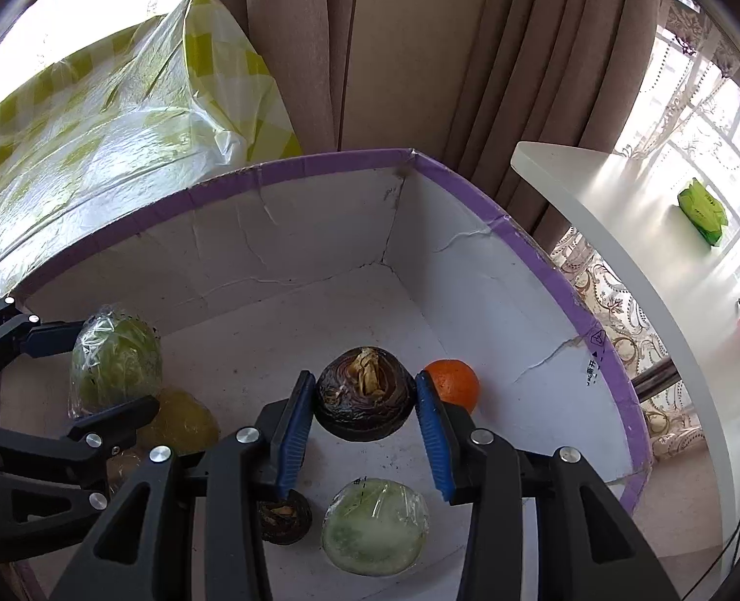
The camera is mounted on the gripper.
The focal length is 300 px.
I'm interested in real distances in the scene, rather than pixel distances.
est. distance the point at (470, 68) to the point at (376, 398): 71.9 cm.
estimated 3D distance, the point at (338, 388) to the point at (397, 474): 11.2 cm.
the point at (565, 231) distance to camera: 54.6 cm.
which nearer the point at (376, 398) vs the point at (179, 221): The point at (376, 398).
